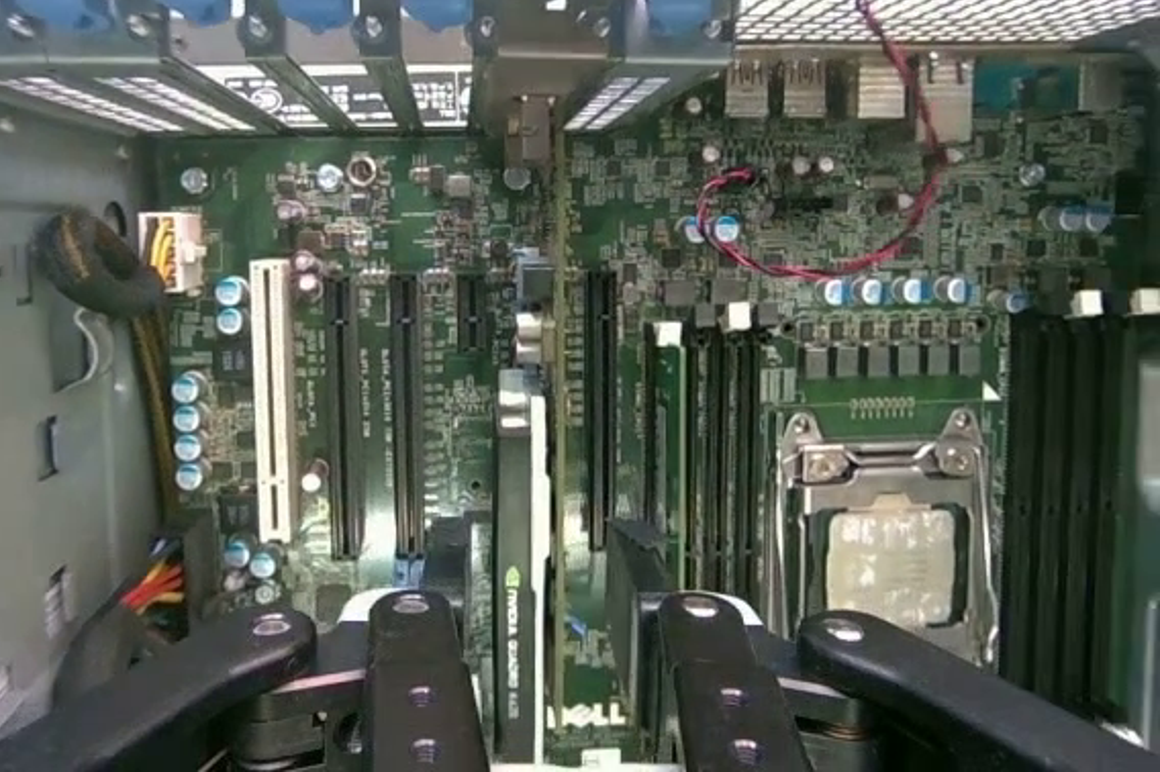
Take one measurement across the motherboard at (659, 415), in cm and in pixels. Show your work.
True size ≈ 27.3 cm
Edges: (176, 447), (1009, 393)
Size in pixels = √((1009 − 176)² + (447 − 393)²) = 835 px
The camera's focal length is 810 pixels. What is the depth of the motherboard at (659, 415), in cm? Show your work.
Distance = focal length × true size ÷ size in pixels = 810 × 27.3 ÷ 835 = 26.5 cm
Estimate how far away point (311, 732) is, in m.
0.09
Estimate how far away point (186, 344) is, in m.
0.25
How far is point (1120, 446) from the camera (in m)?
0.27
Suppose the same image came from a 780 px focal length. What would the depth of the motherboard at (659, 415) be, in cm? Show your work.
Distance = focal length × true size ÷ size in pixels = 780 × 27.3 ÷ 835 = 25.5 cm
